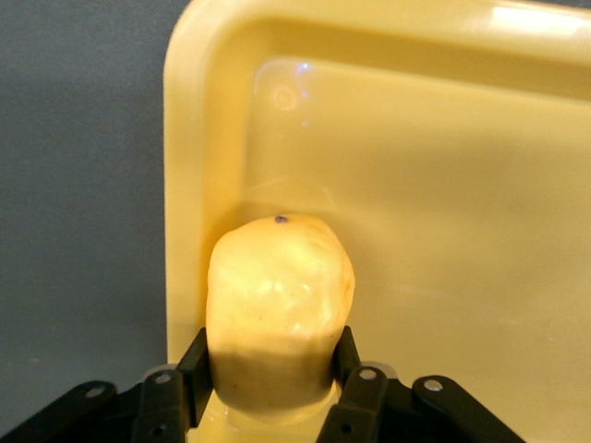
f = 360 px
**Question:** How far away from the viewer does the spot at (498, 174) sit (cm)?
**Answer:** Its depth is about 15.0 cm.

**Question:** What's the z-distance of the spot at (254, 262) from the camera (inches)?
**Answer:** 4.9 in, roughly.

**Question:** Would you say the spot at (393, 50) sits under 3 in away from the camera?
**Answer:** No

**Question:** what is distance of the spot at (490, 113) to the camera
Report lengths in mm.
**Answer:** That's 141 mm.

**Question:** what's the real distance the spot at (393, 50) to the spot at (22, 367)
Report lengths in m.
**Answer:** I'd say 0.256 m.

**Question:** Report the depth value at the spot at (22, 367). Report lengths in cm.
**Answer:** The depth is 20.7 cm.

